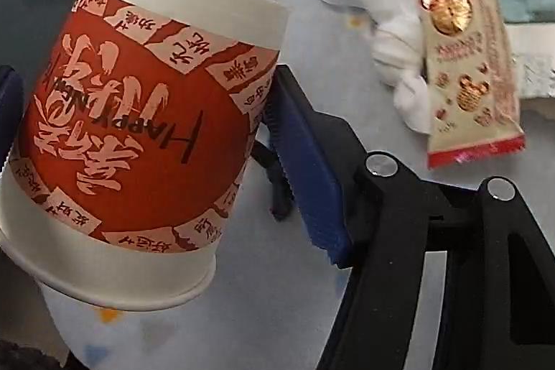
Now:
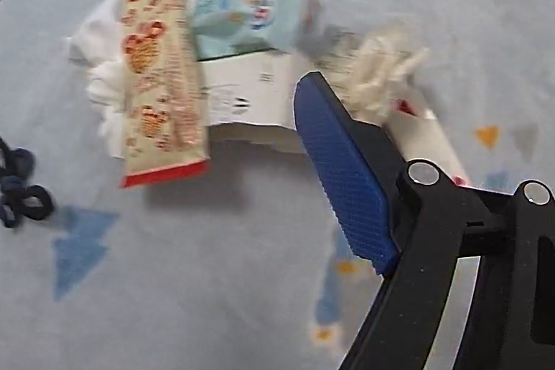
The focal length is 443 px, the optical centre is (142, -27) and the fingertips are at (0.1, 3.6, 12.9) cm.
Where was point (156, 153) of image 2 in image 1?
[473, 128]
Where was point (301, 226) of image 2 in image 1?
[554, 192]
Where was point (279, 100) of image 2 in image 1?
out of view
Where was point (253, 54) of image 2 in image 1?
out of view
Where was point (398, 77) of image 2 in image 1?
out of view
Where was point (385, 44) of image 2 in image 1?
out of view
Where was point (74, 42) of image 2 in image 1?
out of view
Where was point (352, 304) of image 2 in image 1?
out of view
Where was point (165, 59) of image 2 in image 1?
[481, 22]
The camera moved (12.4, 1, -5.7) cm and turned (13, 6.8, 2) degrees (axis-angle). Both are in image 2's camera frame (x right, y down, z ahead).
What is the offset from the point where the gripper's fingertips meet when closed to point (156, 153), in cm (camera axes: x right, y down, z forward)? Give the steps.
Same point in image 1: (473, 128)
Lens distortion: too large to triangulate
Depth ≈ 20.1 cm
Right of the camera ≈ 0.7 cm
Down from the camera ≈ 8.7 cm
From the fingertips = (right, down, depth) - fingertips = (0.7, 8.7, 20.1) - (0.1, 3.6, 12.9) = (0.6, 5.1, 7.2) cm
Between the fingers? no
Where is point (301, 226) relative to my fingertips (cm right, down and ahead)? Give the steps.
Same point in image 1: (554, 192)
Lens distortion: too large to triangulate
Depth ≈ 18.2 cm
Right of the camera ≈ 7.8 cm
Down from the camera ≈ 12.5 cm
From the fingertips = (right, down, depth) - fingertips = (7.8, 12.5, 18.2) - (0.1, 3.6, 12.9) = (7.7, 8.9, 5.3) cm
Between the fingers? no
